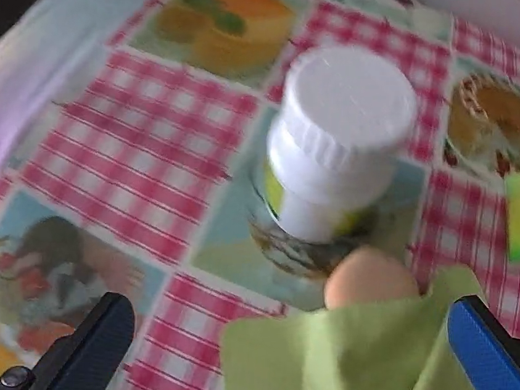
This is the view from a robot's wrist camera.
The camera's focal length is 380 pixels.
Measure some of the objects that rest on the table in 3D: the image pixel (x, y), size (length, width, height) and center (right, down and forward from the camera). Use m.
white plastic bottle: [345, 115], [0.054, 0.051, 0.098], [0.029, -0.013, 0.174] m

